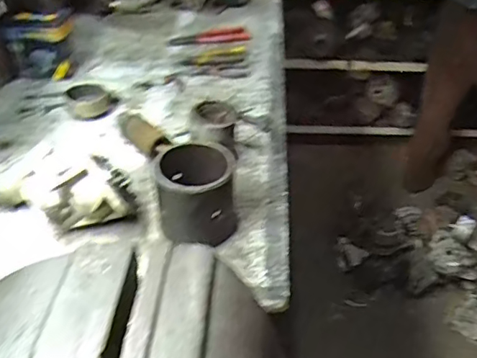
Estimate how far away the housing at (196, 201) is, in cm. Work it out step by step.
Endpoints: (196, 143), (196, 243)
Actual size ≈ 14.4 cm
Size in pixels = 243 − 143 = 100 px
Focal length ≈ 520 px
Depth = focal length × actual size / size in pixels = 520 × 14.4 / 100 = 74.9 cm
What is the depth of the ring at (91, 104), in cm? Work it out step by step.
Endpoints: (65, 101), (118, 101)
Actual size ≈ 10.0 cm
Size in pixels = 118 − 65 = 53 px
Depth = focal length × actual size / size in pixels = 520 × 10.0 / 53 = 98.1 cm
